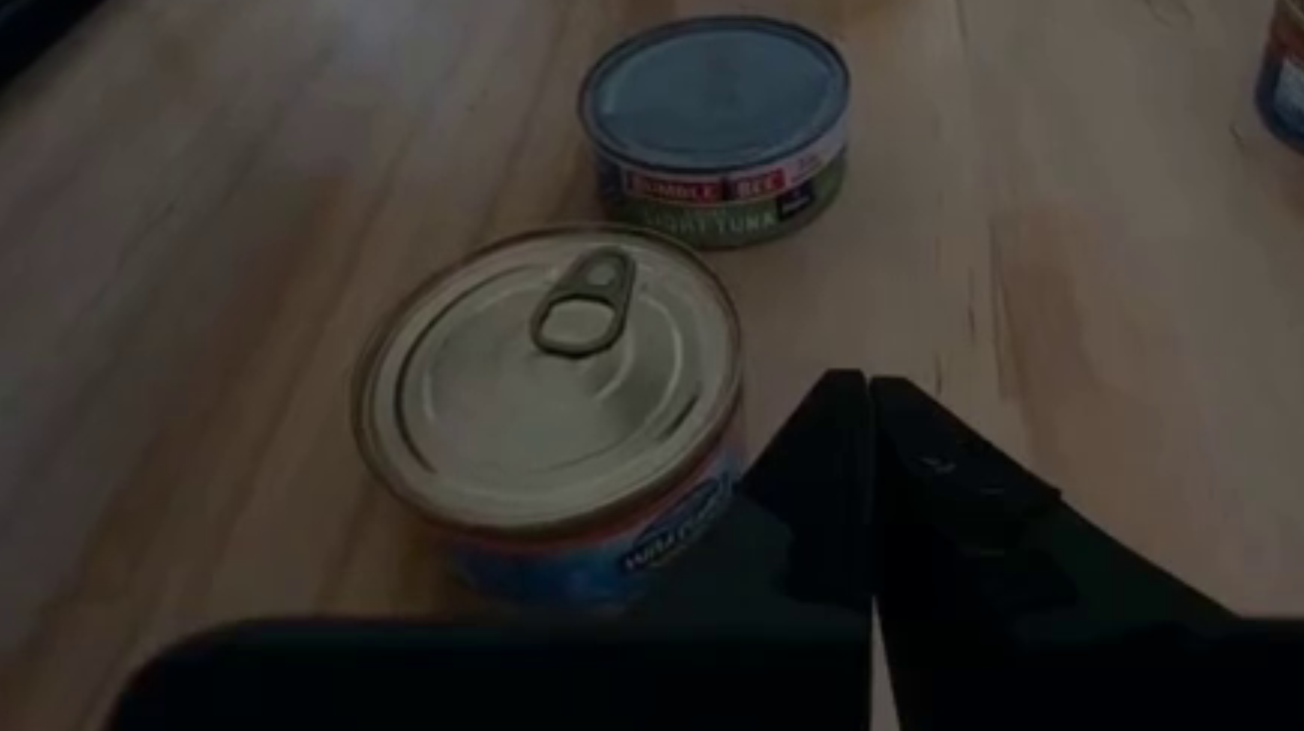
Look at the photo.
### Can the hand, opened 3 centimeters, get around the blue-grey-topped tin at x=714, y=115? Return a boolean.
False

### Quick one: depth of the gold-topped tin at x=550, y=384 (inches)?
8.4 inches

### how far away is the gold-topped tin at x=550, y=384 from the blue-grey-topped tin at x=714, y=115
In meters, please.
0.113 meters

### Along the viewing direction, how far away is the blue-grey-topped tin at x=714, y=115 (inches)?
11.7 inches

